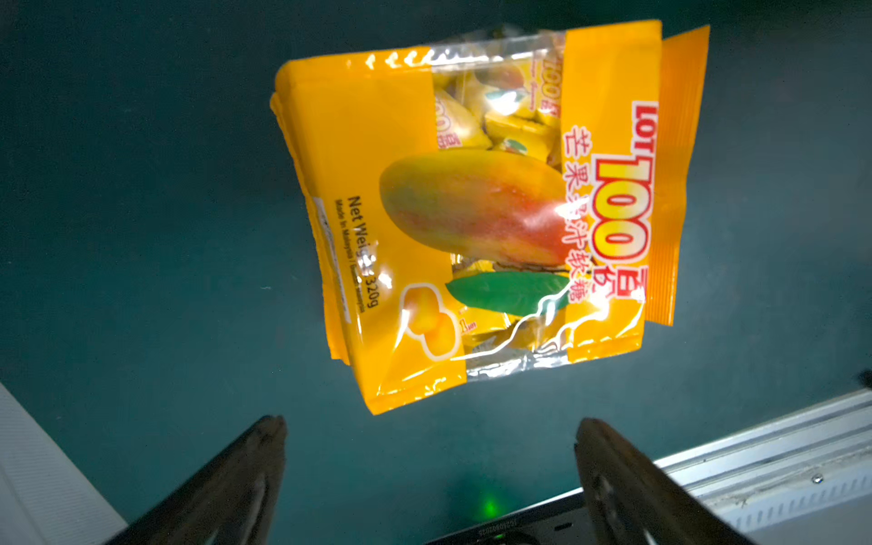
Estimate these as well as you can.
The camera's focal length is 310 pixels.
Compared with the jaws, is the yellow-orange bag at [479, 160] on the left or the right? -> right
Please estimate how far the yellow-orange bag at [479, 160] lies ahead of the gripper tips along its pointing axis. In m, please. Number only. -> 0.059
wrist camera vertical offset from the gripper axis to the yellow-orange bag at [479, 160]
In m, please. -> up: 0.069
